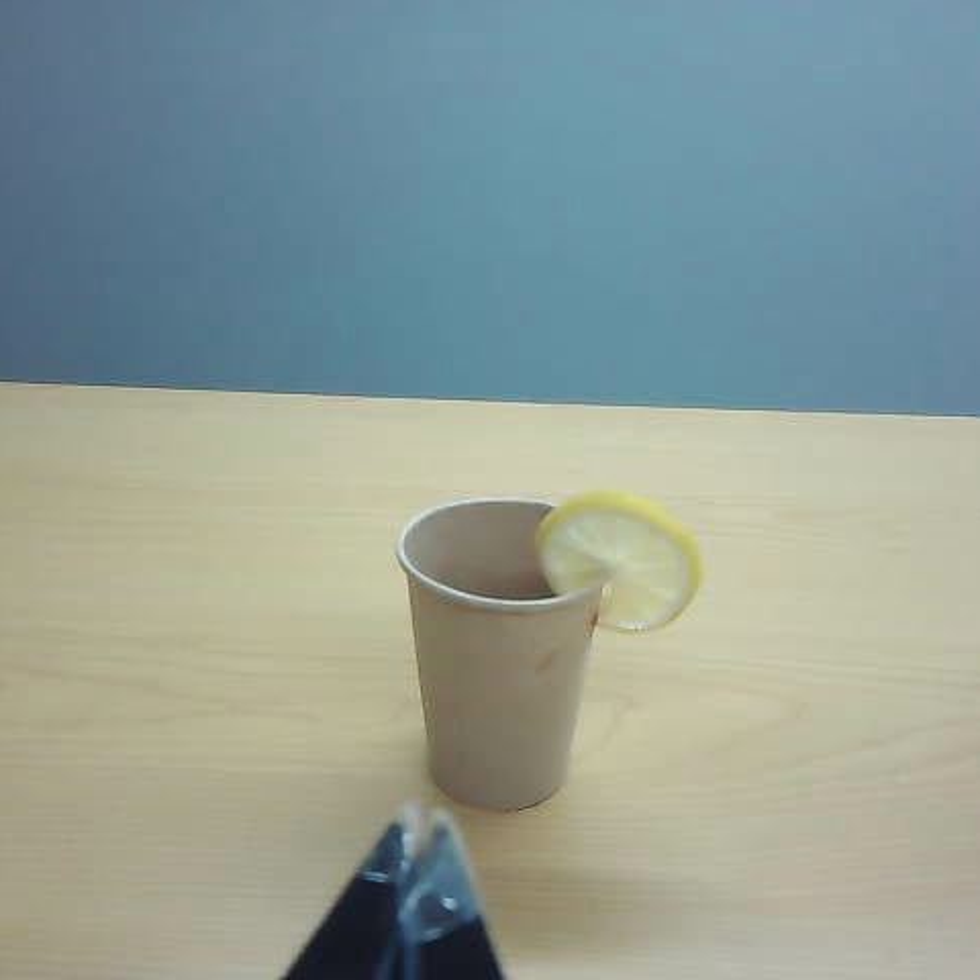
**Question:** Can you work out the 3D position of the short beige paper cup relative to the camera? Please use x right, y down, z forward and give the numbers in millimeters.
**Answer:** [0, 54, 291]

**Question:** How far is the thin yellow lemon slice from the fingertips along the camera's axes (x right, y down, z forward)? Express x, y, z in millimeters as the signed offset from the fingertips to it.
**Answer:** [46, -16, 196]

